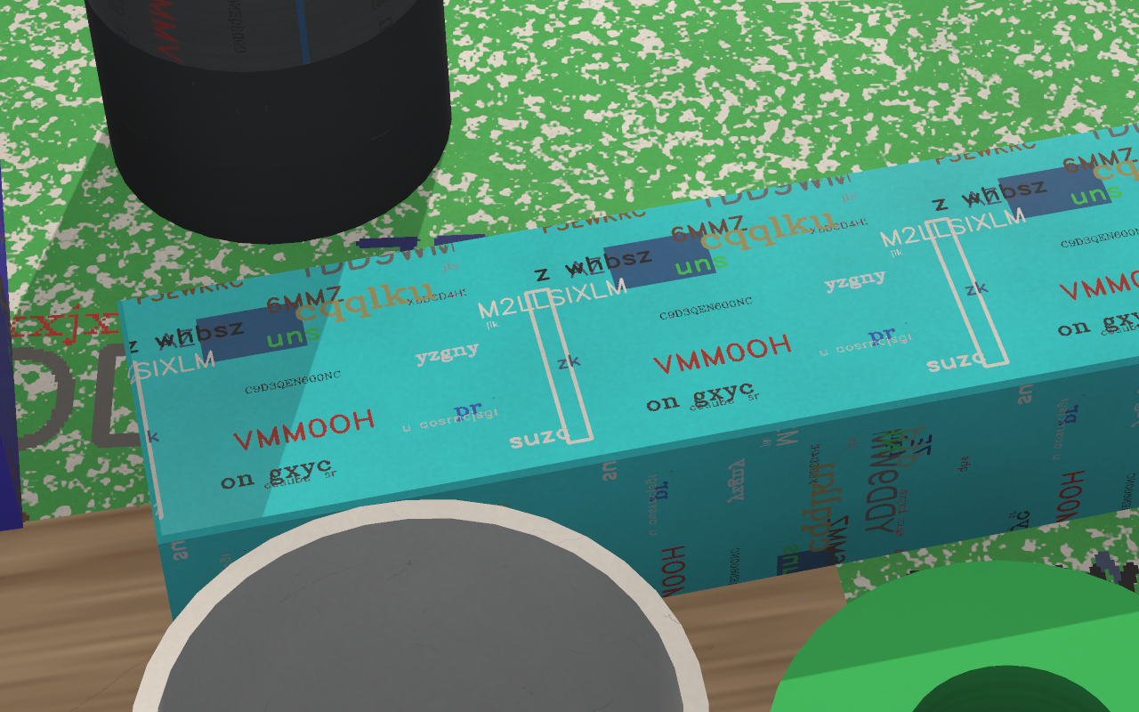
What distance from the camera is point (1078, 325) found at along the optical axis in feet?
1.54

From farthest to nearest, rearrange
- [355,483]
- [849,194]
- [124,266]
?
[124,266] → [849,194] → [355,483]

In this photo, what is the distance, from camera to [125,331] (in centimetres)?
47.4

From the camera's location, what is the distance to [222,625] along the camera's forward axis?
1.271ft

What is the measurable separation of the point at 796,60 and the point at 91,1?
0.13 metres

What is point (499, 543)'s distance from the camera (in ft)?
1.29

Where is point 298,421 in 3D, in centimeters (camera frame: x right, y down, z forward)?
(-4.0, 1.0, 46.1)

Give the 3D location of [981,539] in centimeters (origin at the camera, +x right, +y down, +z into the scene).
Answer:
(6.4, 2.8, 49.0)

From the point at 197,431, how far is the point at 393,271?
4.2 cm

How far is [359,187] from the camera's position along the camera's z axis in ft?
1.75

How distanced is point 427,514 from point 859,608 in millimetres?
90

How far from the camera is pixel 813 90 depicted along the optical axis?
1.831ft

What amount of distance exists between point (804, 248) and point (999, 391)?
0.129 ft

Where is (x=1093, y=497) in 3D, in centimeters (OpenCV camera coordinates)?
(8.1, 2.2, 48.8)

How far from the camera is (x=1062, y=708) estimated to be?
0.45 meters

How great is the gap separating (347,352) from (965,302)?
3.64 inches

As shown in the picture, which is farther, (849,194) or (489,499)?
(849,194)

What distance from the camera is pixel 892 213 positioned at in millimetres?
487

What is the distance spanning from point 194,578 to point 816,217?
0.11 m

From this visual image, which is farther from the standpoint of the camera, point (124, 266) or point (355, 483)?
point (124, 266)

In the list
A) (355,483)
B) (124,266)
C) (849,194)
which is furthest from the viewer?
(124,266)

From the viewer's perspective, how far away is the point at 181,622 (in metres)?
0.38
